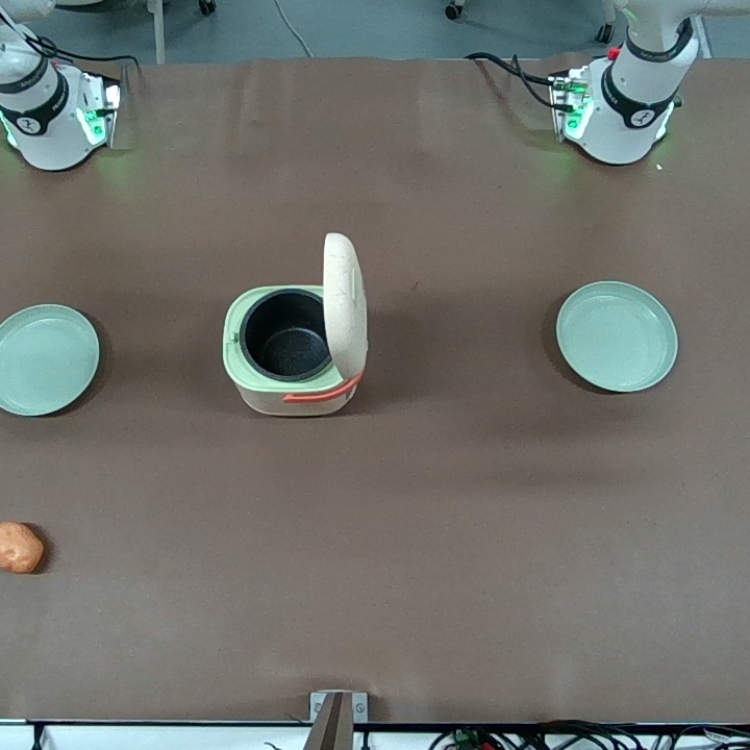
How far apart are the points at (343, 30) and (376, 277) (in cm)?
166.5
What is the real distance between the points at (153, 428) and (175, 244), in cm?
34.2
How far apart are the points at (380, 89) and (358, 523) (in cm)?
83.8
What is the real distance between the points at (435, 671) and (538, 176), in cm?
87.5
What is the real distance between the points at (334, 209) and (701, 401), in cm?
69.7
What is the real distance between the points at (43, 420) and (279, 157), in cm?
63.1
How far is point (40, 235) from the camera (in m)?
1.246
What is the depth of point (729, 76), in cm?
135.0
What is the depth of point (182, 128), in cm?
132.3
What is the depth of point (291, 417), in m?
1.110
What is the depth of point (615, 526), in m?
1.042
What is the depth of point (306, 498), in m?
1.066
